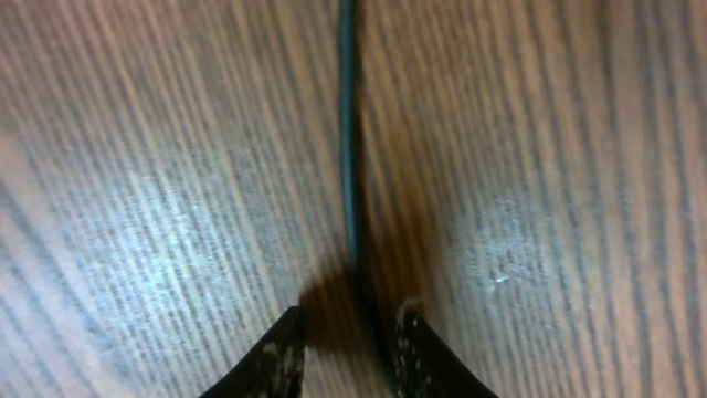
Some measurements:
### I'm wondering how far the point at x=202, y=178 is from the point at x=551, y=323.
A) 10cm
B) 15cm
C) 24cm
A

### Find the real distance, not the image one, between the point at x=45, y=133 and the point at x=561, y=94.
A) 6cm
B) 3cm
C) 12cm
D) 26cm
C

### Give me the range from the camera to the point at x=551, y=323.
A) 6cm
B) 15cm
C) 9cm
C

